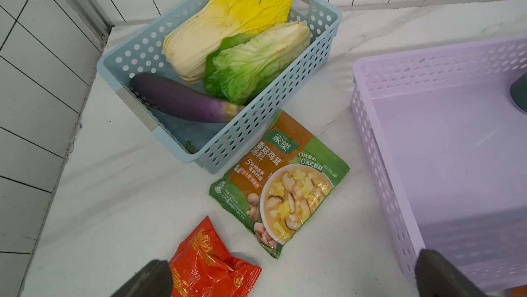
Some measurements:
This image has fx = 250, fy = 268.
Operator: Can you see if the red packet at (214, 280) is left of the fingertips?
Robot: yes
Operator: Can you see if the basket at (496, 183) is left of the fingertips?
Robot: no
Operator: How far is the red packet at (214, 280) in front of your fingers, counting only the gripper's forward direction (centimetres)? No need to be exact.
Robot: approx. 11 centimetres
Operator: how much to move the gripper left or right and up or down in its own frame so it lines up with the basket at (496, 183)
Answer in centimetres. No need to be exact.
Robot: right: 29 centimetres, then down: 12 centimetres
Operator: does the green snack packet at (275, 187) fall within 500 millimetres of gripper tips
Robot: yes
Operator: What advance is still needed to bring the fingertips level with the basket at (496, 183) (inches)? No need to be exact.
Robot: approx. 8 inches
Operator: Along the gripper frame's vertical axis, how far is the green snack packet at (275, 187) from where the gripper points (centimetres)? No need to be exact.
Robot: down: 12 centimetres
